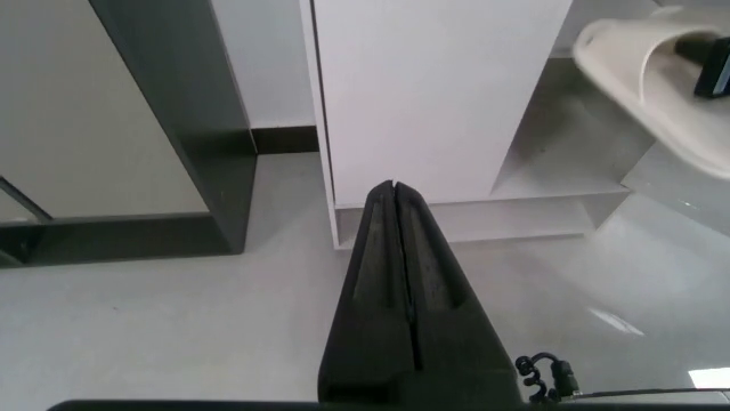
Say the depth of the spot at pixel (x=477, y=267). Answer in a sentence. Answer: The camera is 53.1 centimeters from the spot at pixel (x=477, y=267).
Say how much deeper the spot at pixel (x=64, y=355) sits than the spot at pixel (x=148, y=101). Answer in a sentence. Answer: It's 14.6 centimeters farther away.
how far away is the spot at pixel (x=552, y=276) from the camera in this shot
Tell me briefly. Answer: About 52.4 centimeters from the camera.
